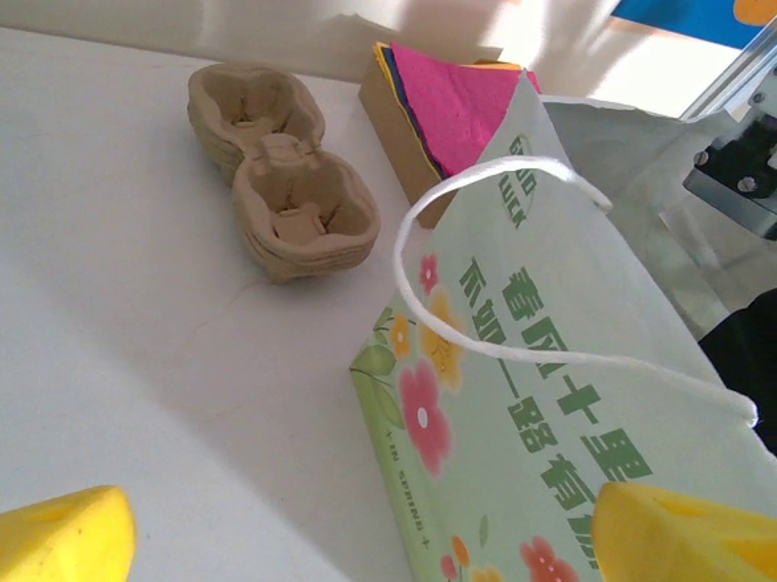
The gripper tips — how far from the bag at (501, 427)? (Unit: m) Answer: approx 0.151 m
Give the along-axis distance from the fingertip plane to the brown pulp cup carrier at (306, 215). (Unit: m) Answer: 0.369 m.
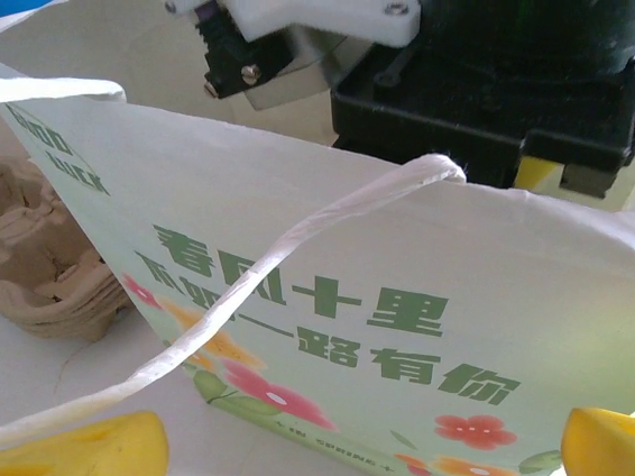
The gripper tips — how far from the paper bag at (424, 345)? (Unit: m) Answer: approx 0.037 m
